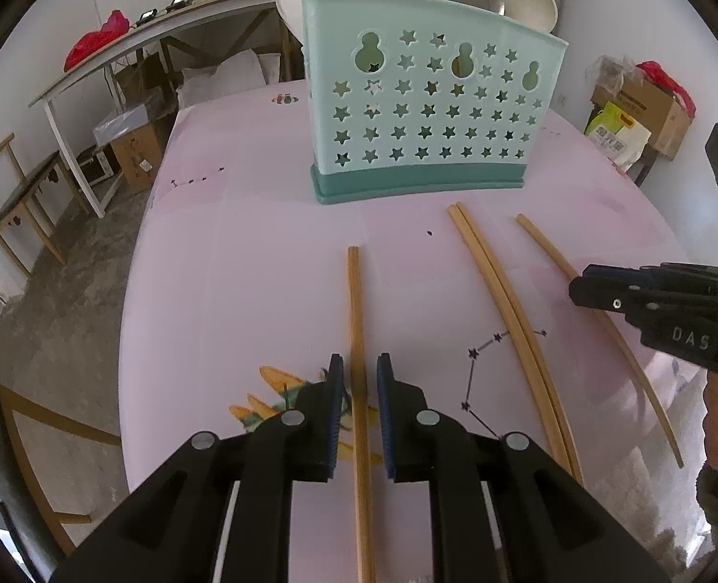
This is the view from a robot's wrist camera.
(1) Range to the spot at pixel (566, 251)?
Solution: Approximately 182 millimeters.
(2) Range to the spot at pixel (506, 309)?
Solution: Approximately 149 millimeters.
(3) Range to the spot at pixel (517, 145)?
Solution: Approximately 188 millimeters.
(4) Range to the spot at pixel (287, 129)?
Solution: Approximately 274 millimeters.
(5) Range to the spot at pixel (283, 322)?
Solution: Approximately 146 millimeters.
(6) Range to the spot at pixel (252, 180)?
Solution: Approximately 217 millimeters.
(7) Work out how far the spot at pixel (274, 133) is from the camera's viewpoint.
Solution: Depth: 271 millimeters.
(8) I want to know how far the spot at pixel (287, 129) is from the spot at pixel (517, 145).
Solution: roughly 228 millimeters
